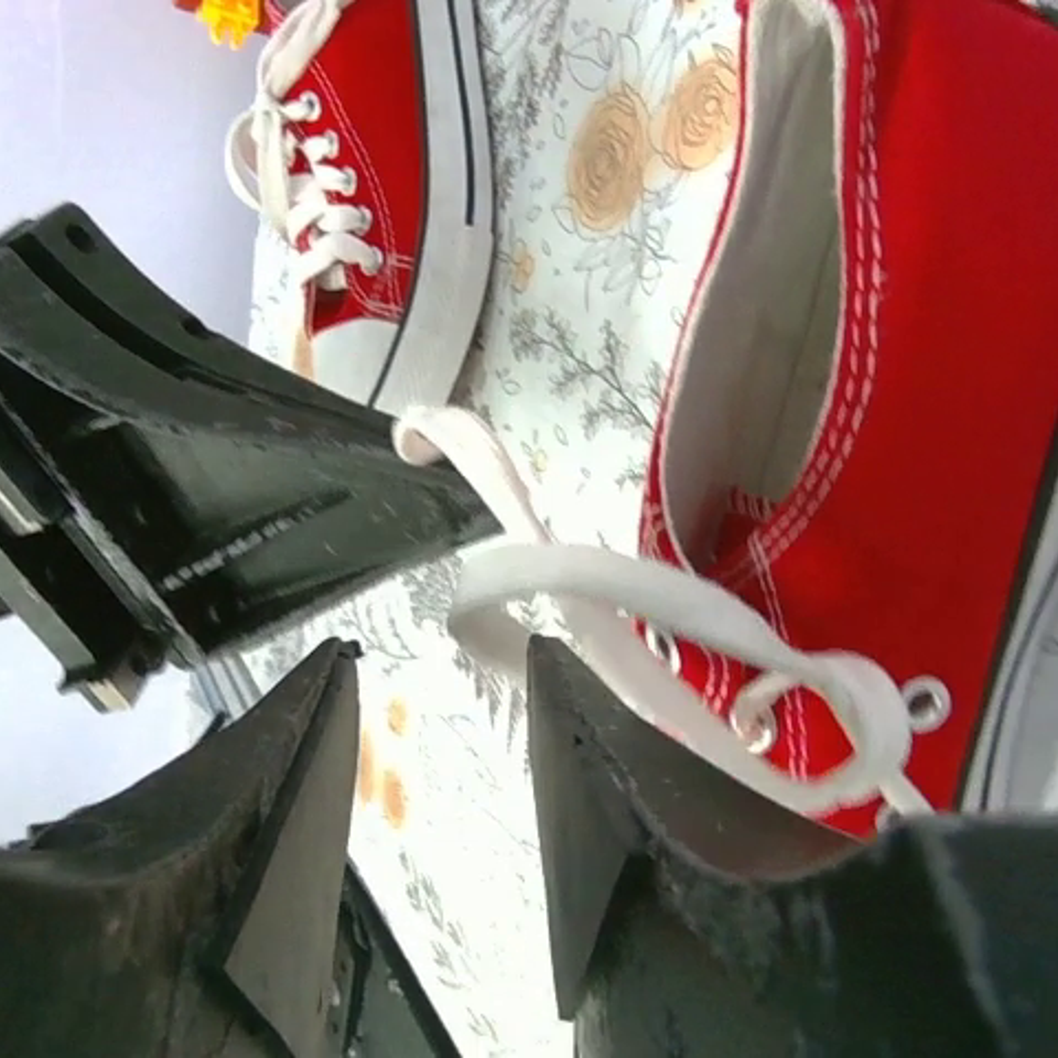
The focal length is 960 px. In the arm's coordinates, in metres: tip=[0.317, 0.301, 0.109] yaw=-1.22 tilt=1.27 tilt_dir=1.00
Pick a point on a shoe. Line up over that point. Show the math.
Shoe: pixel (362, 175)
Going straight down, the gripper lands at: (894, 624)
Offset right in the image ~ -0.182 m
Offset up in the image ~ 0.148 m
Image right, in the arm's axes = (cos(yaw), sin(yaw)) = (cos(-1.22), sin(-1.22)) = (0.344, -0.939)
Image up, in the arm's axes = (-sin(yaw), cos(yaw)) = (0.939, 0.344)
Move = offset right * image right + offset up * image up = -0.182 * (0.344, -0.939) + 0.148 * (0.939, 0.344) = (0.076, 0.222) m
Target = tip + move = (0.317, 0.301) + (0.076, 0.222) = (0.393, 0.523) m
Length of the move = sqrt(0.076**2 + 0.222**2) = 0.235 m
Lined up before moving (within 0.02 m)? 0.235 >= 0.02, so no
